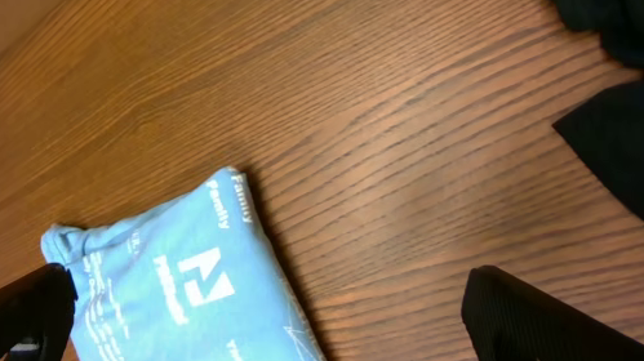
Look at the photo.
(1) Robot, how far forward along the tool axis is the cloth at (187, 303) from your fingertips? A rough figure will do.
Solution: 0.18 meters
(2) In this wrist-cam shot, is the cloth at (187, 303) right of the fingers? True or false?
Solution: false
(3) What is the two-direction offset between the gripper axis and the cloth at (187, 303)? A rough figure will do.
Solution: left: 0.07 meters and down: 0.19 meters
